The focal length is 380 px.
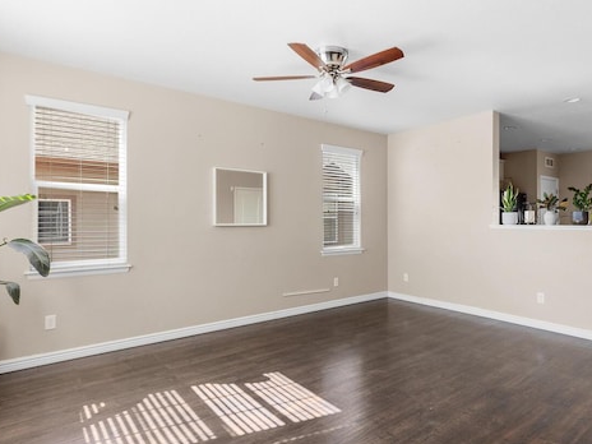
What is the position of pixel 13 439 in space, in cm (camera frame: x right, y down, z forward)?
(-161, 125, 232)

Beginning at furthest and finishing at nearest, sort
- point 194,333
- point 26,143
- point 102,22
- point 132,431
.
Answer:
point 194,333 > point 26,143 > point 102,22 > point 132,431

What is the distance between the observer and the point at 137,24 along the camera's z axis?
2.81 metres

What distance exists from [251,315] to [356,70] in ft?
10.0

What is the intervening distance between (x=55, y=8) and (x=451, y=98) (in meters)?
3.70

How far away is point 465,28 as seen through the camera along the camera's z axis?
8.67 feet

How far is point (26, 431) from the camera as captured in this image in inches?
94.5

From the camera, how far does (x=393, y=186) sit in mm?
5927

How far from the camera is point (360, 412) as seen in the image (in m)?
2.44

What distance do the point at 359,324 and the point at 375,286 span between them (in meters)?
1.50

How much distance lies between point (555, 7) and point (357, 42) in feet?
4.38

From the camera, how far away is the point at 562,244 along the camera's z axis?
404 cm

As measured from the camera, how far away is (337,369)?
10.4 feet

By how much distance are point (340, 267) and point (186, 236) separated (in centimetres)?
226

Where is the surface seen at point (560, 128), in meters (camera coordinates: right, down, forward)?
(3.96, -1.40, 5.32)

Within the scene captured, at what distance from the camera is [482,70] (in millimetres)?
3362

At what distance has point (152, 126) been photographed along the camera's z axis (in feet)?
13.1

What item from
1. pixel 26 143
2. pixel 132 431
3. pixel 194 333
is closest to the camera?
pixel 132 431

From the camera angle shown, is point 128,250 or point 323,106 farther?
point 323,106

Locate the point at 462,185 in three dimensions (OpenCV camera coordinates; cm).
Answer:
(227, -49, 495)

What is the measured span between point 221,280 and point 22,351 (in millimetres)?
1819

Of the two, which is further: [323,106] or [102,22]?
[323,106]

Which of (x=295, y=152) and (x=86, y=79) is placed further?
(x=295, y=152)
